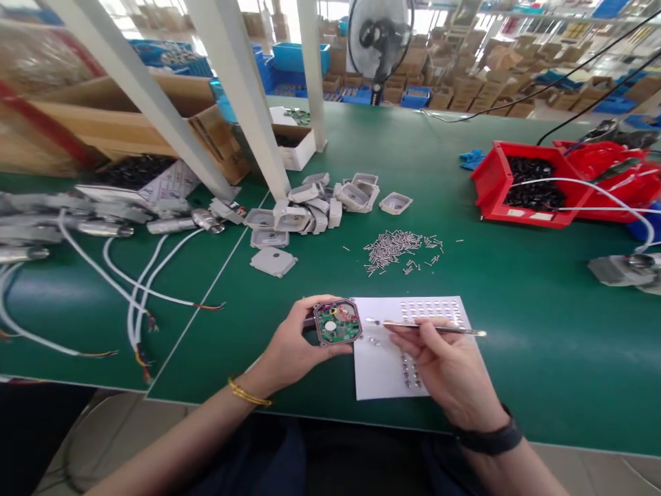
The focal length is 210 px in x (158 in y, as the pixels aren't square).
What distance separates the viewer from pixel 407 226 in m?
0.455

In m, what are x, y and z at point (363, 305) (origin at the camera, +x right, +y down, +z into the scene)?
(0.056, 0.125, 0.357)

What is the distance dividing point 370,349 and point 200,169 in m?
0.499

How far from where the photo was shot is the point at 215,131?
0.410 m

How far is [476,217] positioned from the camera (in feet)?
1.539

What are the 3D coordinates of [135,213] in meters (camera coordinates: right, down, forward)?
(-0.382, -0.093, 0.450)

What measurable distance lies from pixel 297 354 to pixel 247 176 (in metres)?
0.541

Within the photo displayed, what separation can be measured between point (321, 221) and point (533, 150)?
0.568 m

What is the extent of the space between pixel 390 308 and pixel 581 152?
24.24 inches

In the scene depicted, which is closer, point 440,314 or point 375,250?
point 440,314

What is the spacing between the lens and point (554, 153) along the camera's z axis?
1.444ft

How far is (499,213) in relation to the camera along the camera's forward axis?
0.414 metres

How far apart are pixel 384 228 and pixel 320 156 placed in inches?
15.89

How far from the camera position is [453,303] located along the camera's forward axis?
34.9 cm

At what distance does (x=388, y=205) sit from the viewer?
467mm

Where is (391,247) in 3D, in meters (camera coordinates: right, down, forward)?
(0.122, -0.001, 0.416)

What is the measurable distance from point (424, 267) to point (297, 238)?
260 millimetres

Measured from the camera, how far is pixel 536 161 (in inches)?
18.10

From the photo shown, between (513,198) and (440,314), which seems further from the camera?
(513,198)

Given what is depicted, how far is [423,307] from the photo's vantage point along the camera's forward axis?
0.350 meters
